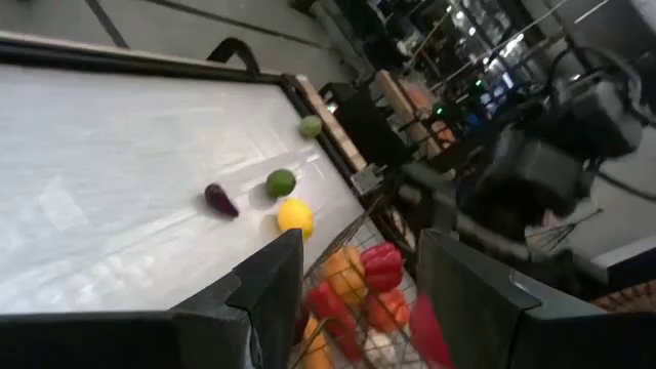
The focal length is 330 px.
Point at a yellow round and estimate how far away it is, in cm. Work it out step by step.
Location: (294, 217)
Edge pixels: (279, 210), (314, 225)
Span in the image = √((314 − 279)² + (225 − 210)²) = 38 px
Physical span ≈ 5.8 cm
Depth = focal length × physical span ÷ span in the image = 330 × 5.8 ÷ 38 = 50.4 cm
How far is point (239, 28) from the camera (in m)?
2.848
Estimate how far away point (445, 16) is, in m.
3.903
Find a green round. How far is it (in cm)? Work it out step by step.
Location: (279, 182)
Edge pixels: (266, 187), (295, 178)
Span in the image = √((295 − 266)² + (187 − 178)²) = 30 px
Physical span ≈ 4.9 cm
Depth = focal length × physical span ÷ span in the image = 330 × 4.9 ÷ 30 = 53.9 cm
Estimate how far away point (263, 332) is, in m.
0.066
